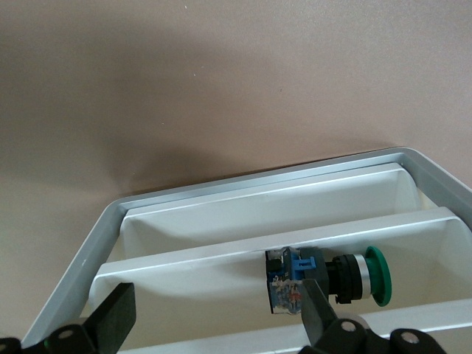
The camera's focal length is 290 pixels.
Robot, how far forward along the gripper's pointing direction is the green-capped button at pixel x=346, y=276 from your fingertips? Tell me briefly. Close to 12 mm.
Distance from the jaw tips to the drawer at pixel x=214, y=295 along the approach axis? Tell me briefly. Approx. 44 mm.
Give the horizontal offset in the image from the fingertips to the drawer at pixel x=214, y=295. Tell me briefly. From here, 7 mm to the left.
Tell me the horizontal and vertical moves to align the end effector with the green-capped button at pixel x=346, y=276. Tell me briefly. Roughly 78 mm to the right and 1 mm up.
In the wrist camera's image, what's the vertical gap between the drawer at pixel x=214, y=295 and the gripper's pointing direction? Answer in a sentence. Shift 27 mm down to line up.
